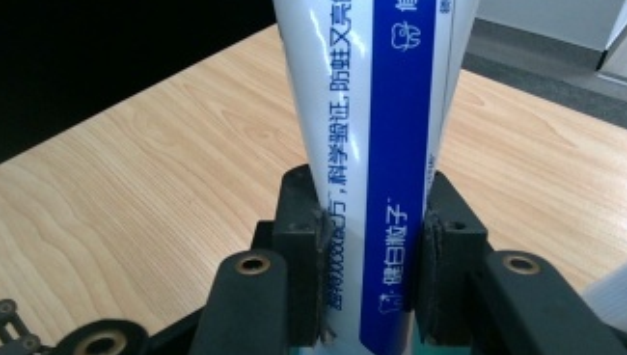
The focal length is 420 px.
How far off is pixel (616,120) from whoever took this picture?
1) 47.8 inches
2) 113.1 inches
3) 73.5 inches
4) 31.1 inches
1
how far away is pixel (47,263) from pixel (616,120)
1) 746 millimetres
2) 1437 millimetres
2
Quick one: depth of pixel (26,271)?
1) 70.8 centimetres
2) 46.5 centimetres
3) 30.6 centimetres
3
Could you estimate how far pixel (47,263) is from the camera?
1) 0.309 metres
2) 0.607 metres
1
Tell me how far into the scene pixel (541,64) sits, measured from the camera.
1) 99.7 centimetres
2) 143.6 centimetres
2
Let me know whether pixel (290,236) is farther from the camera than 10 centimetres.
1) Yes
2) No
2
